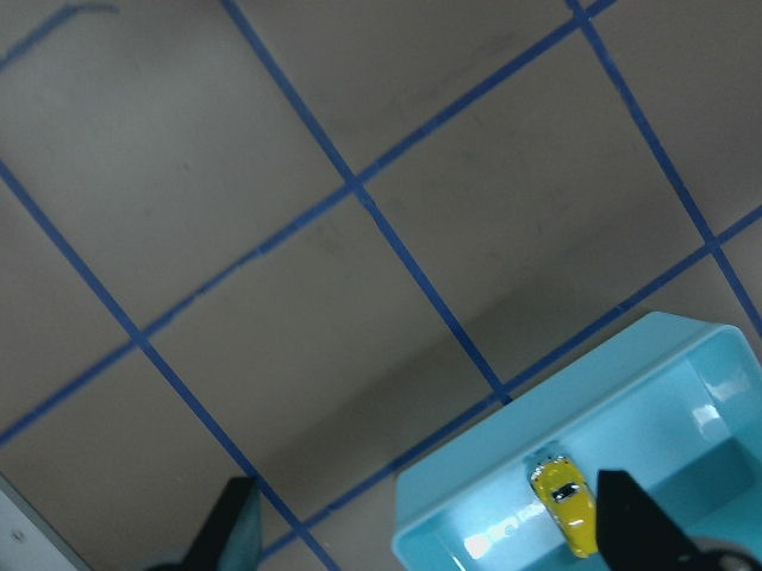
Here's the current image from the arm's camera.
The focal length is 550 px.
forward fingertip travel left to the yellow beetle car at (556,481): 0.343 m
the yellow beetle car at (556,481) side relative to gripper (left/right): right
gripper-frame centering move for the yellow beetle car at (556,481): right by 0.149 m, down by 0.165 m
